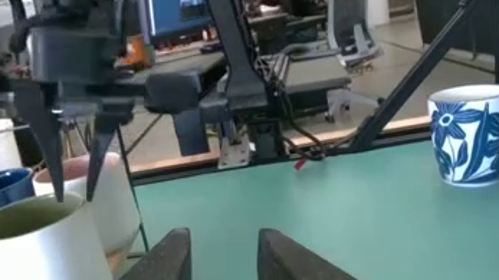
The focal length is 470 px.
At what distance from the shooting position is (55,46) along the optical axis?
1.027ft

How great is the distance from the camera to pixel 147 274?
3.01 inches

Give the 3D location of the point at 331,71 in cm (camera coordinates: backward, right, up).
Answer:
(-131.2, 21.4, 18.4)

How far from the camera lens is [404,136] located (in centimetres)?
78.9

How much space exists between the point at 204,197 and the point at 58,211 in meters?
0.32

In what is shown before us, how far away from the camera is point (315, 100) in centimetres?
124.5

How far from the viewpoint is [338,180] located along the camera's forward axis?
26.39 inches

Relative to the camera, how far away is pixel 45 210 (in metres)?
0.38

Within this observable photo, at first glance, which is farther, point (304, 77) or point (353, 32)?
point (353, 32)

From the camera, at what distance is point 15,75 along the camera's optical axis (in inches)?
13.23

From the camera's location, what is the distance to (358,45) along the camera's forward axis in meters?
3.99

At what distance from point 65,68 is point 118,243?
0.21 m

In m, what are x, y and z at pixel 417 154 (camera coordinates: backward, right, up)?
(-0.714, 0.240, -0.022)

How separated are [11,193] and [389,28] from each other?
189.53 inches

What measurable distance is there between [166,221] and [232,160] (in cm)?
21.8

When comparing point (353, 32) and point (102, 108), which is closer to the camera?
point (102, 108)

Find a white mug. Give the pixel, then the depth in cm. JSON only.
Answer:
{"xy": [42, 274], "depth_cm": 31.9}

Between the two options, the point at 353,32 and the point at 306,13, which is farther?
the point at 306,13
